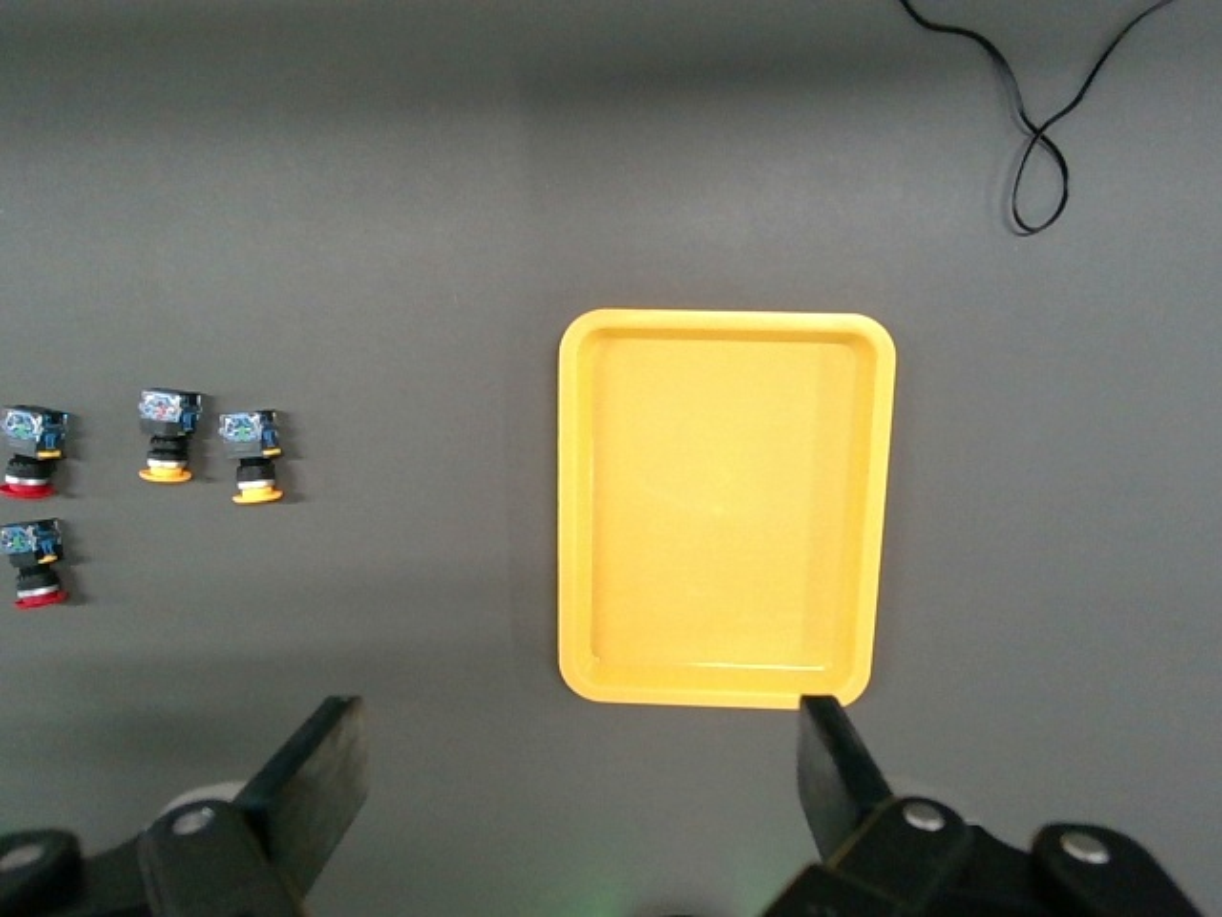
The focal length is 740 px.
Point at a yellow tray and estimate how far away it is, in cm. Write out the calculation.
Pixel: (728, 434)
Edges: (719, 706), (728, 314)
Apparent span = √((728 − 719)² + (706 − 314)²) = 392 px
Physical span ≈ 33.2 cm
Depth = focal length × physical span ÷ apparent span = 740 × 33.2 ÷ 392 = 62.7 cm
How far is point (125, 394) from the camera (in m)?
0.65
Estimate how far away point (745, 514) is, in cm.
63.1
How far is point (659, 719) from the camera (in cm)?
67.2
